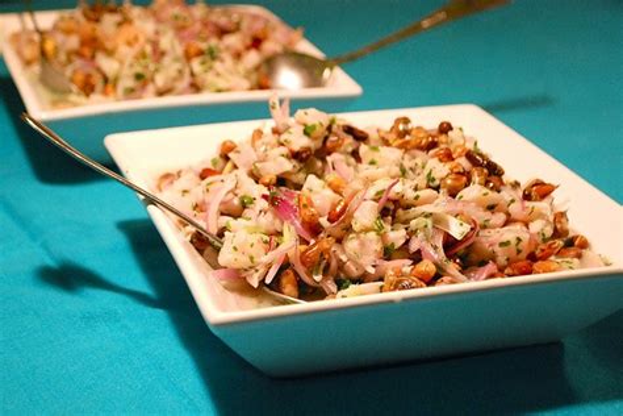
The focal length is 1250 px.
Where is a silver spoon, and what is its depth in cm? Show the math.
Location: (137, 190)
Edge pixels: (21, 116), (302, 300)
Size in the image = √((302 - 21)² + (300 - 116)²) = 336 px
Physical size ≈ 17.5 cm
Distance from the camera = focal length × physical size / size in the image = 1250 × 17.5 / 336 = 65.1 cm
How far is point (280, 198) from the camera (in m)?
0.644
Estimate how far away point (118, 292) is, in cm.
68.7
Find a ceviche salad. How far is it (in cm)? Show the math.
Location: (368, 209)
Edge pixels: (155, 186), (585, 241)
Size in the image = √((585 - 155)² + (241 - 186)²) = 434 px
Physical size ≈ 22.6 cm
Distance from the camera = focal length × physical size / size in the image = 1250 × 22.6 / 434 = 65.1 cm
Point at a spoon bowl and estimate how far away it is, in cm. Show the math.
Location: (295, 71)
Edge pixels: (259, 73), (333, 69)
Size in the image = √((333 - 259)² + (73 - 69)²) = 74 px
Physical size ≈ 5.4 cm
Distance from the camera = focal length × physical size / size in the image = 1250 × 5.4 / 74 = 91.2 cm
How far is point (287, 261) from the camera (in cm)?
62.4
